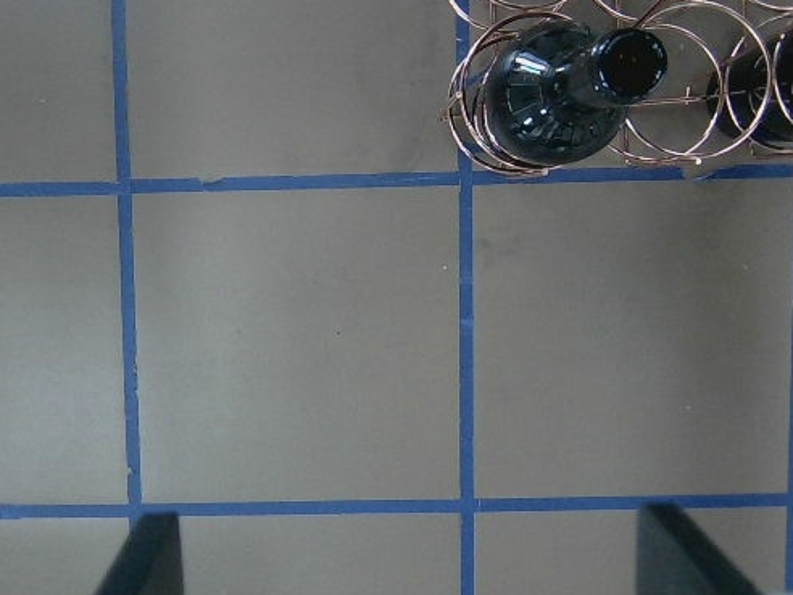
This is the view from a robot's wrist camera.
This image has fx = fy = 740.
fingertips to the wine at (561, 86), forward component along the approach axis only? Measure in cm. 18.7
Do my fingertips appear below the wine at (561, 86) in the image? yes
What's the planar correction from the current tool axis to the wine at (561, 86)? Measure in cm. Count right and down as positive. (+8.3, -11.5)
